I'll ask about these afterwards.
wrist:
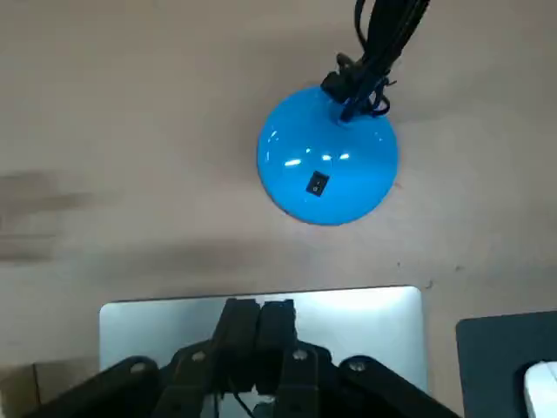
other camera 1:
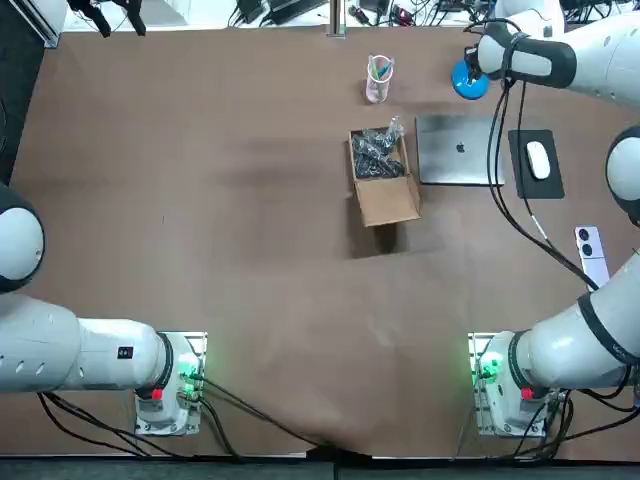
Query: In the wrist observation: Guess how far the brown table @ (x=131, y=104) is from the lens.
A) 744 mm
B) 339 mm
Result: B
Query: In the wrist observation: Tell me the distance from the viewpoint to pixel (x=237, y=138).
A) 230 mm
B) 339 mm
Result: B
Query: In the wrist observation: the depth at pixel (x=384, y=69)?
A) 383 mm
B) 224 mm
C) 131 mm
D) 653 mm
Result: B
